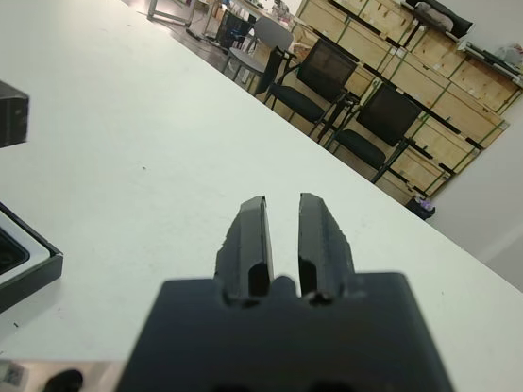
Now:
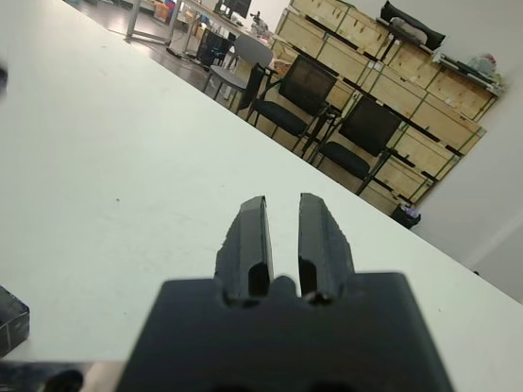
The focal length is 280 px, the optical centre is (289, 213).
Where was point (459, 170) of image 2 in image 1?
[478, 164]
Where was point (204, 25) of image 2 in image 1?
[224, 7]
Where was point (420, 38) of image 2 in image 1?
[446, 24]
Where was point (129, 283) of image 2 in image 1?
[155, 240]
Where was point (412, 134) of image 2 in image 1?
[431, 125]
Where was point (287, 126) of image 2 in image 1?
[304, 111]
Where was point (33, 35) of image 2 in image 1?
[64, 11]
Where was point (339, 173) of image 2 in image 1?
[354, 162]
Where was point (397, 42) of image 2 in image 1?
[422, 27]
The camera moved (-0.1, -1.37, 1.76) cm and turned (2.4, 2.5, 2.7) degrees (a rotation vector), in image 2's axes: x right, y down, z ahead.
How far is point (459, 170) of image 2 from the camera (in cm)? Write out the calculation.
In image 1: (478, 164)
Lens distortion: small
Corrected for the turn = (478, 164) rotated by (-2.4, -2.5, -2.7) degrees = (457, 169)
Parallax in x = 457 - 459 = -2 px, too small to triangulate
Depth by eye ≈ 272.6 cm
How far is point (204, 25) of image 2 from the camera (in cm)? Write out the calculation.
In image 1: (224, 7)
Lens distortion: small
Corrected for the turn = (224, 7) rotated by (-2.4, -2.5, -2.7) degrees = (204, 26)
Parallax in y = 26 - 25 = 1 px, too small to triangulate
Depth by eye ≈ 380.4 cm
